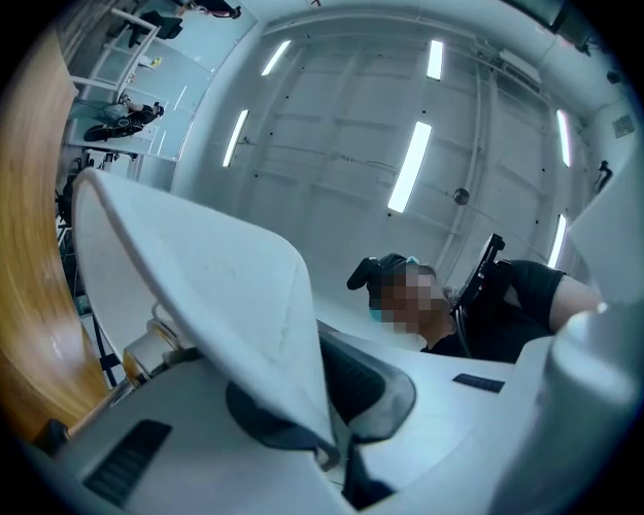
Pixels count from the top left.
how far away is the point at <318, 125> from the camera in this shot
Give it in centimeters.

251.6 centimeters from the camera.

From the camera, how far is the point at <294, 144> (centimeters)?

About 274.4 centimeters.

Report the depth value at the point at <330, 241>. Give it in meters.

2.791 meters.

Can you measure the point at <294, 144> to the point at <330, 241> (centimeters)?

215.4 centimeters or so.

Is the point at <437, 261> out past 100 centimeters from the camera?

yes

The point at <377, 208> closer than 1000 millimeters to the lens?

no

